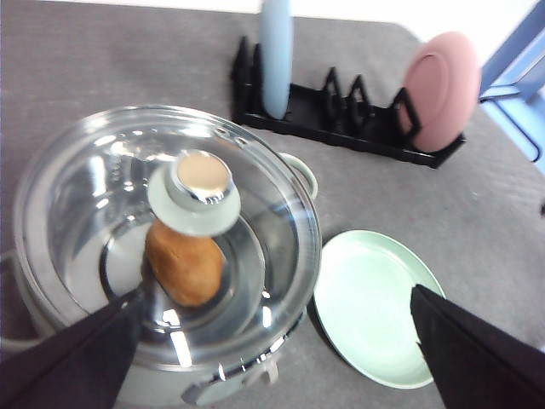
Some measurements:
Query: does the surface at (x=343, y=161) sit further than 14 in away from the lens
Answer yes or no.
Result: yes
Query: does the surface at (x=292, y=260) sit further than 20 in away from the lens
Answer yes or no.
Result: no
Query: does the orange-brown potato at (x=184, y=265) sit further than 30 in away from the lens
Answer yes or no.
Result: no
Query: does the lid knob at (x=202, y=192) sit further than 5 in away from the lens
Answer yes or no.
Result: yes
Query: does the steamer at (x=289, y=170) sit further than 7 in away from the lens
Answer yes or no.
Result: yes
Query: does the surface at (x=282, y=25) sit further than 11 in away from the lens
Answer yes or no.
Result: yes
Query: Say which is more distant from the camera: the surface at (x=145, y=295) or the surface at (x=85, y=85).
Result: surface at (x=85, y=85)
